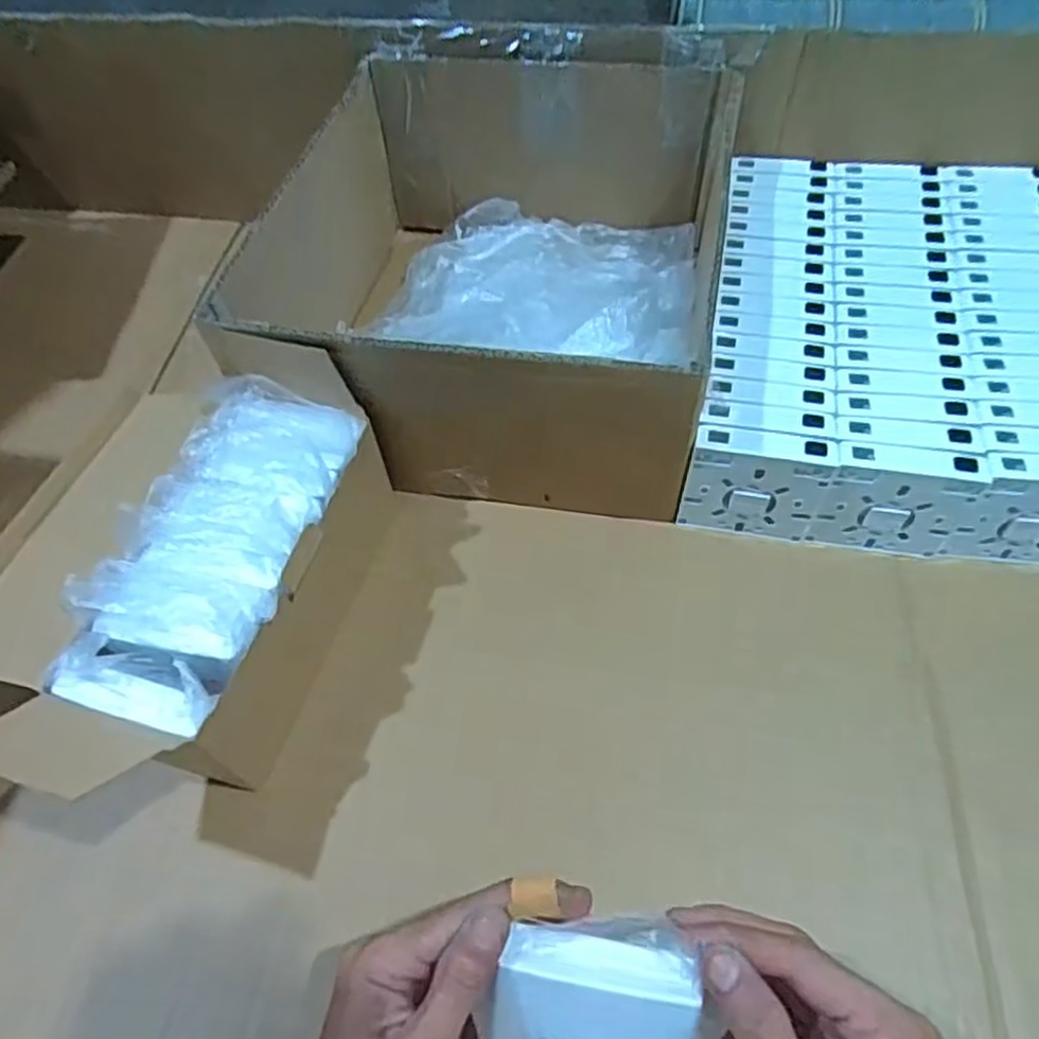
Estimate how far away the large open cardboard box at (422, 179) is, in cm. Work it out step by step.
Opposite edges: (204, 303), (711, 303)
Actual span ≈ 38.6 cm
Apparent span = 711 − 204 = 507 px
Focal length ≈ 740 px
Depth = focal length × actual span / apparent span = 740 × 38.6 / 507 = 56.3 cm
